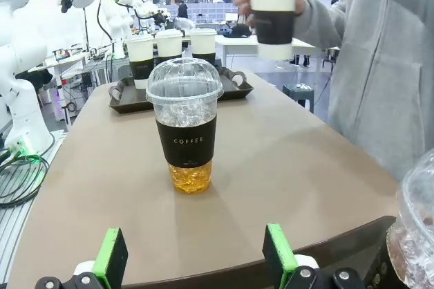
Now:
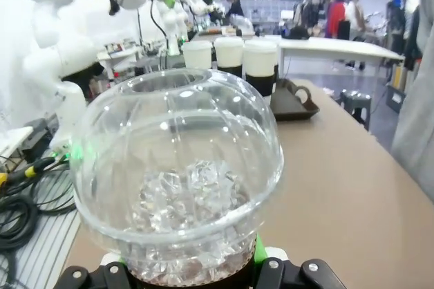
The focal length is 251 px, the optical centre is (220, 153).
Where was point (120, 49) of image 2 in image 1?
[68, 55]
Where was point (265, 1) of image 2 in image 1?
[209, 4]
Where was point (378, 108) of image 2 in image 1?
[321, 99]
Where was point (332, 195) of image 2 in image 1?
[264, 152]
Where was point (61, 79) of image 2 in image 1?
[16, 76]
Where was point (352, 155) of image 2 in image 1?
[284, 122]
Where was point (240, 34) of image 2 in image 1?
[183, 33]
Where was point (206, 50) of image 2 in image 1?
[148, 42]
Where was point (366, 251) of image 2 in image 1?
[300, 192]
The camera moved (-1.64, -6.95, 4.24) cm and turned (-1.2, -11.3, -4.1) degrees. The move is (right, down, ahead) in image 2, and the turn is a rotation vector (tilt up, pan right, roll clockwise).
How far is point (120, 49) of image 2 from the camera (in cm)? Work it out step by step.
Same point in image 1: (68, 55)
Lens distortion: too large to triangulate
Estimated depth ~ 208.1 cm
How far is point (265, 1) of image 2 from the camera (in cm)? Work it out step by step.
Same point in image 1: (209, 4)
Lens distortion: too large to triangulate
Estimated depth ~ 532.9 cm
